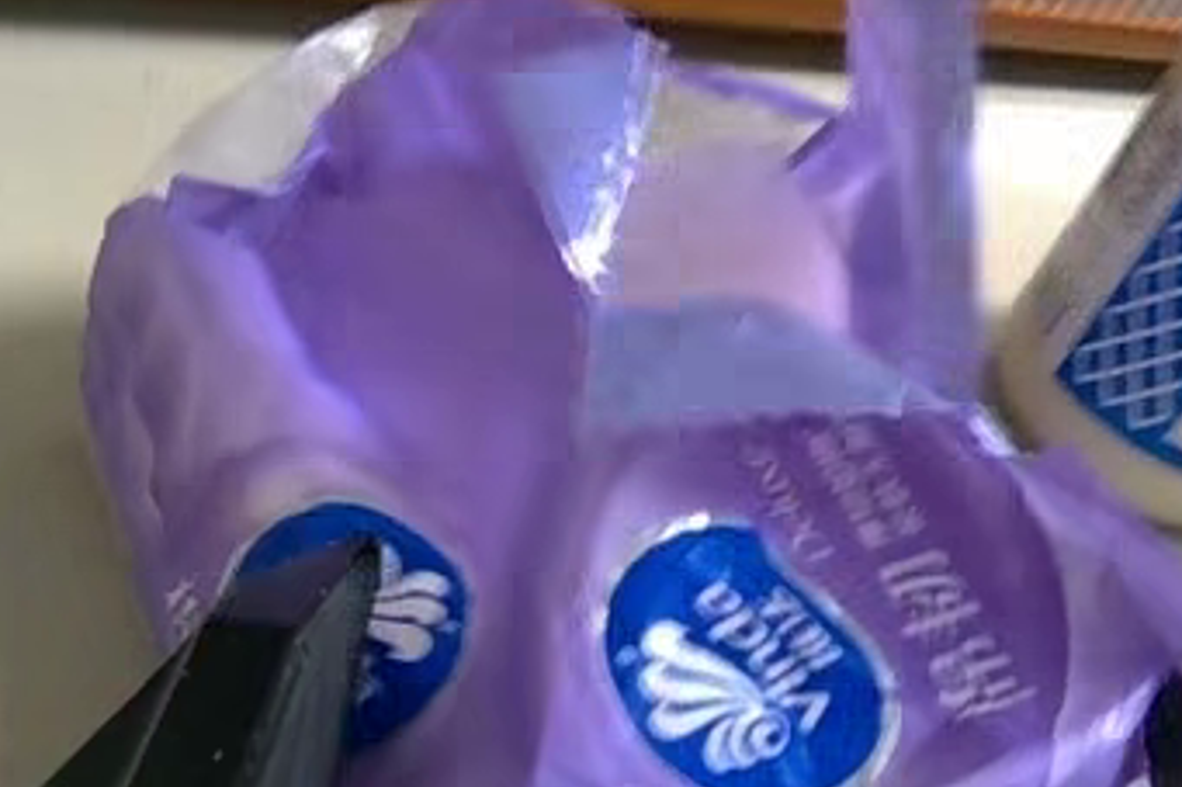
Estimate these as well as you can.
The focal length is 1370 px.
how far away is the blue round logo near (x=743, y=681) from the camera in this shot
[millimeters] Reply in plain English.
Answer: Seen from the camera, the blue round logo near (x=743, y=681) lies at a depth of 104 mm.
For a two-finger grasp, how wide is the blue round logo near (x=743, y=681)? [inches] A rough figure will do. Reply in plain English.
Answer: The estimated width of the blue round logo near (x=743, y=681) is 1 in.
